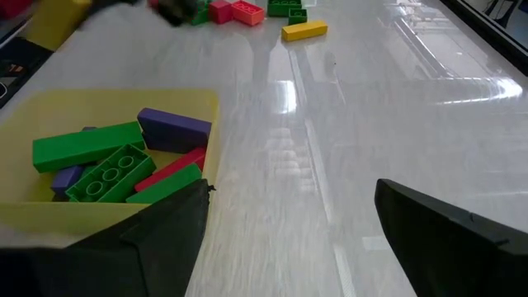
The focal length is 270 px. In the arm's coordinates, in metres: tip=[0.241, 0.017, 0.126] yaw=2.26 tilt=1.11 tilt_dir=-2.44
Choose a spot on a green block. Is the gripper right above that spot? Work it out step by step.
Green block: at (64, 151)
Going straight down, the gripper lands at: (279, 295)
Offset right in the picture ≈ -0.195 m
Offset up in the picture ≈ 0.105 m
Picture right, in the arm's axes = (cos(yaw), sin(yaw)) = (cos(2.26), sin(2.26)) = (-0.636, 0.772)
Picture up, in the arm's axes = (-sin(yaw), cos(yaw)) = (-0.772, -0.636)
Move = offset right * picture right + offset up * picture up = -0.195 * (-0.636, 0.772) + 0.105 * (-0.772, -0.636) = (0.043, -0.217) m
New position = tip + move = (0.241, 0.017) + (0.043, -0.217) = (0.284, -0.200) m
Distance to move = sqrt(0.043^2 + (-0.217)^2) = 0.221 m
Lined up (within 0.02 m)? 0.221 >= 0.02, so no
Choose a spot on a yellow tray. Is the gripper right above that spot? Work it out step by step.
Yellow tray: at (55, 114)
Going straight down, the gripper lands at: (279, 295)
Offset right in the picture ≈ -0.229 m
Offset up in the picture ≈ 0.155 m
Picture right, in the arm's axes = (cos(yaw), sin(yaw)) = (cos(2.26), sin(2.26)) = (-0.636, 0.772)
Picture up, in the arm's axes = (-sin(yaw), cos(yaw)) = (-0.772, -0.636)
Move = offset right * picture right + offset up * picture up = -0.229 * (-0.636, 0.772) + 0.155 * (-0.772, -0.636) = (0.026, -0.275) m
New position = tip + move = (0.241, 0.017) + (0.026, -0.275) = (0.267, -0.258) m
Distance to move = sqrt(0.026^2 + (-0.275)^2) = 0.276 m
Lined up (within 0.02 m)? 0.276 >= 0.02, so no
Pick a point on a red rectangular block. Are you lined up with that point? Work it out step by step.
Red rectangular block: at (195, 157)
Going straight down, the gripper lands at: (279, 295)
Offset right in the picture ≈ -0.078 m
Offset up in the picture ≈ 0.111 m
Picture right, in the arm's axes = (cos(yaw), sin(yaw)) = (cos(2.26), sin(2.26)) = (-0.636, 0.772)
Picture up, in the arm's axes = (-sin(yaw), cos(yaw)) = (-0.772, -0.636)
Move = offset right * picture right + offset up * picture up = -0.078 * (-0.636, 0.772) + 0.111 * (-0.772, -0.636) = (-0.036, -0.131) m
New position = tip + move = (0.241, 0.017) + (-0.036, -0.131) = (0.205, -0.114) m
Distance to move = sqrt((-0.036)^2 + (-0.131)^2) = 0.136 m
Lined up (within 0.02 m)? 0.136 >= 0.02, so no
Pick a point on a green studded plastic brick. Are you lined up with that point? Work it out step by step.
Green studded plastic brick: at (184, 176)
Going straight down, the gripper lands at: (279, 295)
Offset right in the picture ≈ -0.083 m
Offset up in the picture ≈ 0.084 m
Picture right, in the arm's axes = (cos(yaw), sin(yaw)) = (cos(2.26), sin(2.26)) = (-0.636, 0.772)
Picture up, in the arm's axes = (-sin(yaw), cos(yaw)) = (-0.772, -0.636)
Move = offset right * picture right + offset up * picture up = -0.083 * (-0.636, 0.772) + 0.084 * (-0.772, -0.636) = (-0.012, -0.118) m
New position = tip + move = (0.241, 0.017) + (-0.012, -0.118) = (0.229, -0.101) m
Distance to move = sqrt((-0.012)^2 + (-0.118)^2) = 0.119 m
Lined up (within 0.02 m)? 0.119 >= 0.02, so no
